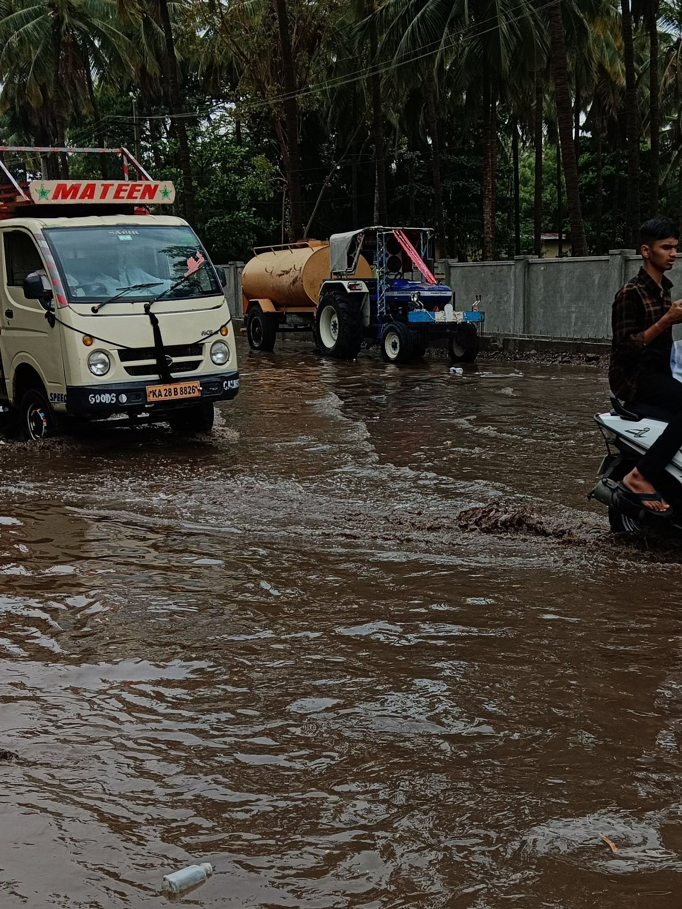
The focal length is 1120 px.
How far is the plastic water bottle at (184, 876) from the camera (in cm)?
305.9
